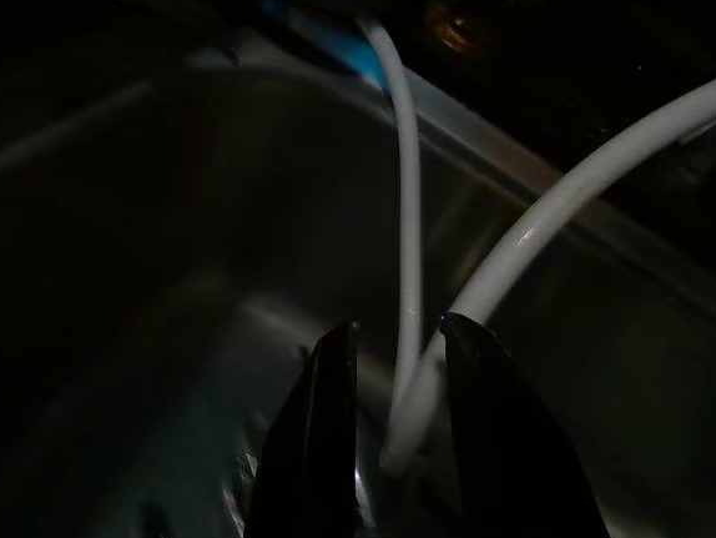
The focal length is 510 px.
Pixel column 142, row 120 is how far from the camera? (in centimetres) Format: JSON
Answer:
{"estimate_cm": 18.8}
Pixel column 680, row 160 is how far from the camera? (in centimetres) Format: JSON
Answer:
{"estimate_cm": 26.6}
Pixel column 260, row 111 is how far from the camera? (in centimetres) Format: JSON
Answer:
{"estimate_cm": 23.1}
